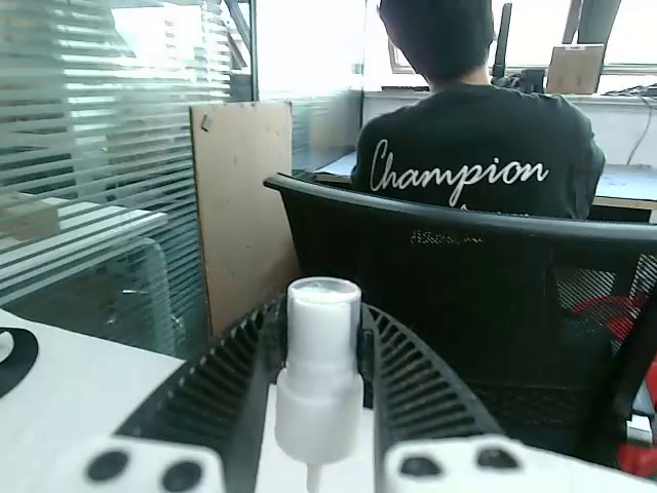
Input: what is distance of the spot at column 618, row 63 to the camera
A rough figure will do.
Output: 1.82 metres.
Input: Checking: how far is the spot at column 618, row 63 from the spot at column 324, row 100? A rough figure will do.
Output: 1.16 metres.
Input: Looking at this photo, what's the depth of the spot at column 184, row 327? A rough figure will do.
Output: 1.16 metres.
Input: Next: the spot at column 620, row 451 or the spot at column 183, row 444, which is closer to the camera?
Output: The spot at column 183, row 444.
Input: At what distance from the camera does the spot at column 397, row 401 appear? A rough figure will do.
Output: 0.09 metres.
